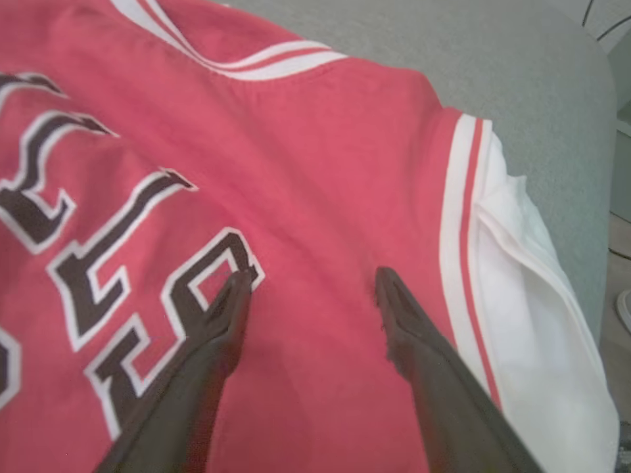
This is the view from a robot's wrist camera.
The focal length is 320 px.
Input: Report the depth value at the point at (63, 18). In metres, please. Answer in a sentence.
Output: The point at (63, 18) lies at roughly 0.134 m from the camera.
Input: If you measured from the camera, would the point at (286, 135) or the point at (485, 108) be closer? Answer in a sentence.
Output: Of the point at (286, 135) and the point at (485, 108), the lower depth value goes to the point at (286, 135).
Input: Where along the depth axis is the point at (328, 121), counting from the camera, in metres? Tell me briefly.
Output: The point at (328, 121) is at a depth of 0.143 m.
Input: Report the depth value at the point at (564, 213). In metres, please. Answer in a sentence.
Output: Looking through the camera, the point at (564, 213) is about 0.183 m away.
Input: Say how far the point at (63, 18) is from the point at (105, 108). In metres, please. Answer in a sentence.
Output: A straight line from the point at (63, 18) to the point at (105, 108) would be 0.054 m long.
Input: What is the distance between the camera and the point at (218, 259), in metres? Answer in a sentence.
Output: The point at (218, 259) has a depth from the camera of 0.107 m.
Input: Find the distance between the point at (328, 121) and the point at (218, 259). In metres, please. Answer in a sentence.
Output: The point at (328, 121) and the point at (218, 259) are 0.078 m apart.
